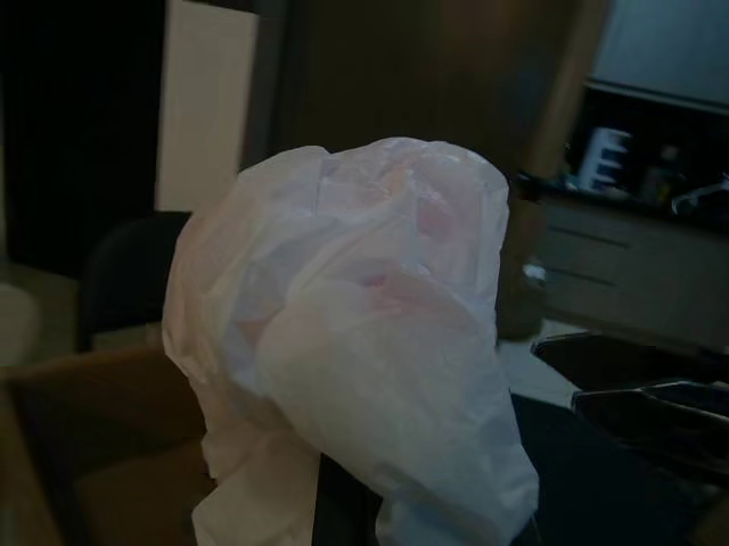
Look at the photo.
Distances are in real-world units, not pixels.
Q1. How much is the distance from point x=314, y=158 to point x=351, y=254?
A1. 27 millimetres

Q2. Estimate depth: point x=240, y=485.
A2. 106 millimetres

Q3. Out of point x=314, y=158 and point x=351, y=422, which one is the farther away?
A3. point x=314, y=158

